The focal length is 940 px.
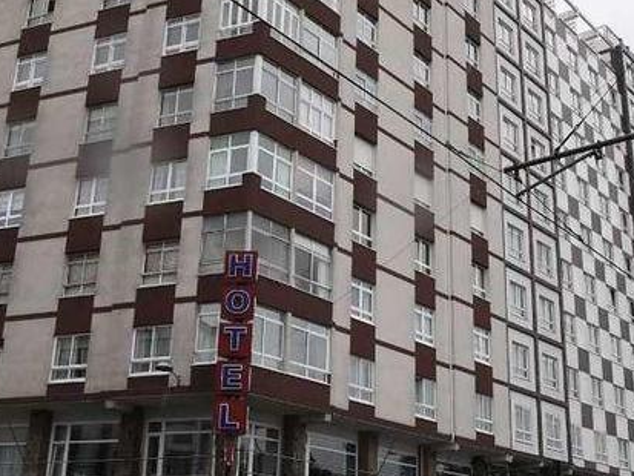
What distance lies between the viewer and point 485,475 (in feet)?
142

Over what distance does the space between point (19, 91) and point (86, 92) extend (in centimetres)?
378

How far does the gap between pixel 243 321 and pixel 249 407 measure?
355 centimetres

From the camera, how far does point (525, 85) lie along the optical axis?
2169 inches

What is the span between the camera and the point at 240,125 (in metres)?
33.7

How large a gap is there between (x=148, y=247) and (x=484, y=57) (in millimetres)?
24630

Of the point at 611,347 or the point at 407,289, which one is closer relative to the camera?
the point at 407,289

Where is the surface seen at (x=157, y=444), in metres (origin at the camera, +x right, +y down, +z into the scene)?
(-5.46, 7.08, 32.37)

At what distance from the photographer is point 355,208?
38.4 meters

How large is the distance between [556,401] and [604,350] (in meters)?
8.31

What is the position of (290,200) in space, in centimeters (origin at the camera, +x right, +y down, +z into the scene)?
(-94, -137, 3430)

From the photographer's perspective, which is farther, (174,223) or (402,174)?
(402,174)

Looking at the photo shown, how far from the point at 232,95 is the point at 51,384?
12.3m

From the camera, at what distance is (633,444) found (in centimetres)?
5593

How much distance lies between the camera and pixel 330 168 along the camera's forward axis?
36668 millimetres

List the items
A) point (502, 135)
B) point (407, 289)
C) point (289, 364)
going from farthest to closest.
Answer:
point (502, 135) > point (407, 289) > point (289, 364)

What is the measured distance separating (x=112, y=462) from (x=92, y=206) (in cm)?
974

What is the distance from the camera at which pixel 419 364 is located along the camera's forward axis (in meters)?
39.4

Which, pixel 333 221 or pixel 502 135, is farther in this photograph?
pixel 502 135

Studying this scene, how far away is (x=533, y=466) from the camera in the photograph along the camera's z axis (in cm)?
4696

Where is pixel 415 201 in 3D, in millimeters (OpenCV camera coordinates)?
(4379, -1602, 41705)

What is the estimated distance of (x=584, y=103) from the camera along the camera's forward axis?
63.3 metres

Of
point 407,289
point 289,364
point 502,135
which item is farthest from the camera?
point 502,135
